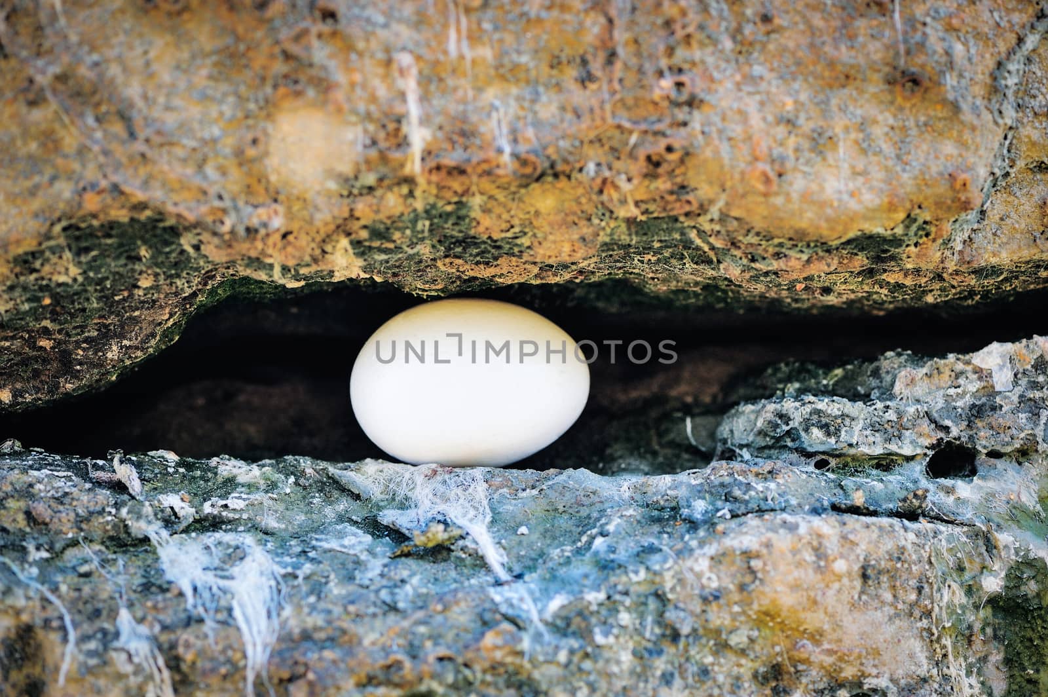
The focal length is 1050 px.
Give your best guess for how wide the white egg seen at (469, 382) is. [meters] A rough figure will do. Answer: I'd estimate 0.04 meters.
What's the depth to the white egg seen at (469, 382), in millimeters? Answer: Its depth is about 244 millimeters.
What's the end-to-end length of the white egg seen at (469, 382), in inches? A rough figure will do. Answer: Approximately 2 inches.
